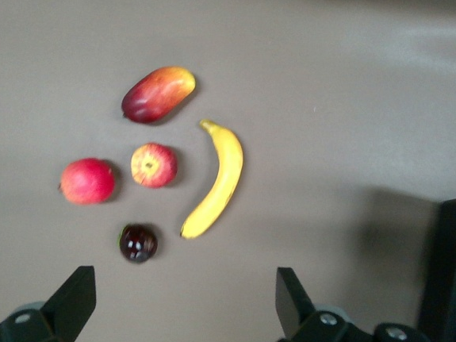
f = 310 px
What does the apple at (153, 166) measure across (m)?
About 0.066 m.
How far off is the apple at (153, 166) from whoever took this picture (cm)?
About 44.7 cm.
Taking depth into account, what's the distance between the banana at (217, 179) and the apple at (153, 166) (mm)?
About 101 mm.
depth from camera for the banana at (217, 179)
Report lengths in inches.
About 18.7 in.
